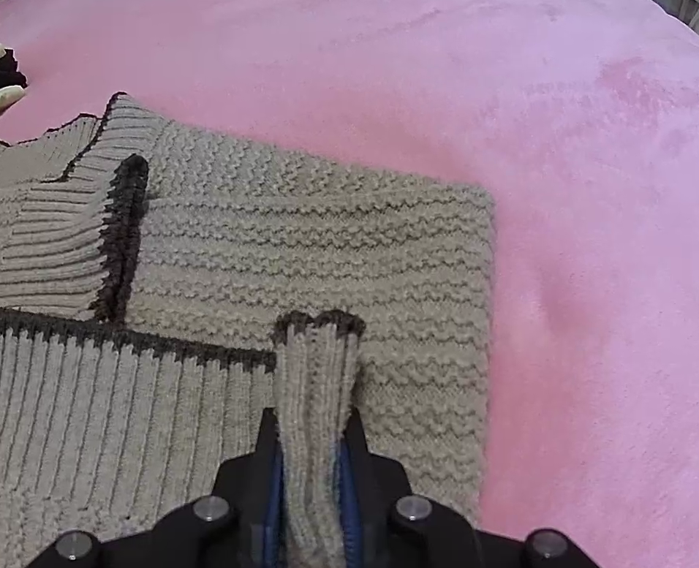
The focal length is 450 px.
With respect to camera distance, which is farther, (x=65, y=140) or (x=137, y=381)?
(x=65, y=140)

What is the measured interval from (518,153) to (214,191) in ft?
0.477

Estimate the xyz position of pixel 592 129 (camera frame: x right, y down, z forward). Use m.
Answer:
(0.141, -0.089, 0.219)

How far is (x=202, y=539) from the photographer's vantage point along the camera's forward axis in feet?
0.216

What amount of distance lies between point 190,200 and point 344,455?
0.412ft

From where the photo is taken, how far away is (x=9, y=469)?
114mm

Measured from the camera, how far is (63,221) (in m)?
0.177

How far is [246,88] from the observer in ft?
0.852

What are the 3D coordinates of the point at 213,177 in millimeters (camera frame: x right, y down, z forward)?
(-59, -47, 186)

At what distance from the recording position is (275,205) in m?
0.172

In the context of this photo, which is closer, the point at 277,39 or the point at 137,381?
the point at 137,381

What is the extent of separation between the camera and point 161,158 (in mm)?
195

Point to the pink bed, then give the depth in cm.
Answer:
(599, 131), 21.8 cm

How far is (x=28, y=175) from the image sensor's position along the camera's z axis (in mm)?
211

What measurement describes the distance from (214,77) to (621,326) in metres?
0.285

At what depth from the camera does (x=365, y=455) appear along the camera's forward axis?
0.100 metres

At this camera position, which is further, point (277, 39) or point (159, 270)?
point (277, 39)

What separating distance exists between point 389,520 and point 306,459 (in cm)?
4.1
